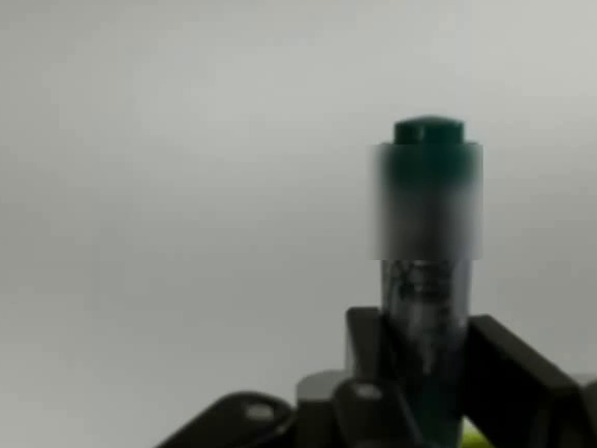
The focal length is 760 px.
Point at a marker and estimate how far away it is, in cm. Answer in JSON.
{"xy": [430, 159], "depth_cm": 14.4}
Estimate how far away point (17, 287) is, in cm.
30.1
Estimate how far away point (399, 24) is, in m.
0.34
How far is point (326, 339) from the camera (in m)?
0.32
